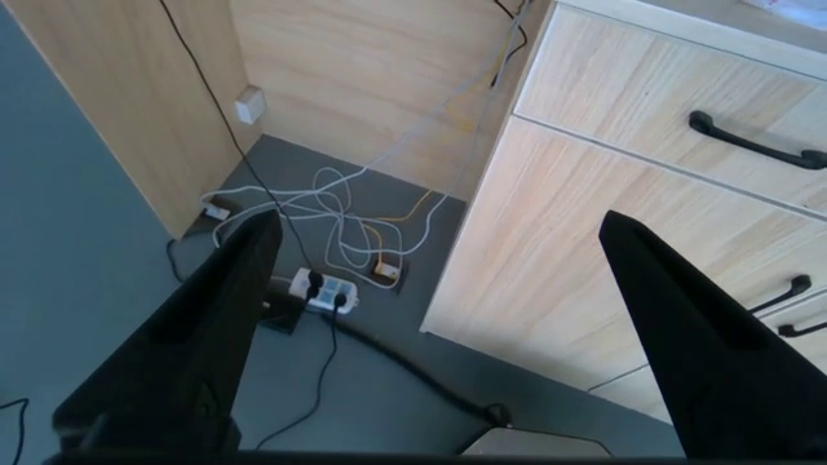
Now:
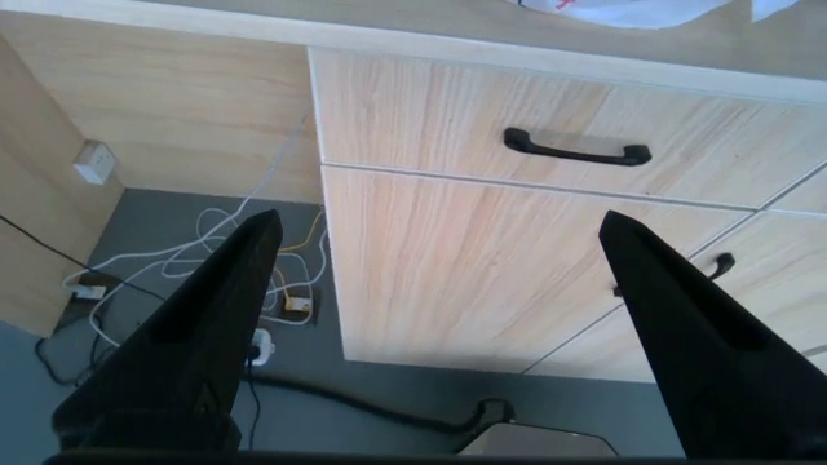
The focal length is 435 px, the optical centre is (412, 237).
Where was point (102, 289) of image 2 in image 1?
[226, 213]
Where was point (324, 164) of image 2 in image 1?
[515, 115]
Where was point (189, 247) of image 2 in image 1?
[304, 195]
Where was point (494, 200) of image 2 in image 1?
[649, 183]
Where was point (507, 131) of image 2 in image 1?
[694, 113]
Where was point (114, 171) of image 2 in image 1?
[262, 115]
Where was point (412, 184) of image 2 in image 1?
[582, 150]
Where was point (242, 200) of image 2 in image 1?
[359, 168]
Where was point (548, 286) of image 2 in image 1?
hidden
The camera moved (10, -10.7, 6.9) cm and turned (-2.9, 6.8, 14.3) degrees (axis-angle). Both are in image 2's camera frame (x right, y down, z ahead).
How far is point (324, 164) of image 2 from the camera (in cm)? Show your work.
Match in image 1: (515, 115)
Lens distortion: small
Without the rotation = (515, 115) rotated by (2.9, -6.8, -14.3) degrees = (428, 78)
Parallax in x = 428 - 324 = 104 px
Pixels from centre = 428 - 412 = 16 px
Depth = (focal length * move right - pixels from centre * move ahead) / parallax = (435 * 10 - 16 * 6.9) / 104 = (4350 - 110.4) / 104 = 4239.6 / 104 = 40.8 cm
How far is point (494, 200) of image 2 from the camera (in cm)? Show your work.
Match in image 1: (649, 183)
Lens distortion: small
Without the rotation = (649, 183) rotated by (2.9, -6.8, -14.3) degrees = (566, 116)
Parallax in y = 116 - 200 = -84 px
Pixels from centre = 116 - 237 = -121 px
Depth = (focal length * move down - pixels from centre * move ahead) / parallax = (435 * (-10.7) - (-121) * 6.9) / (-84) = (-4654.5 - (-834.9)) / (-84) = -3819.6 / (-84) = 45.5 cm
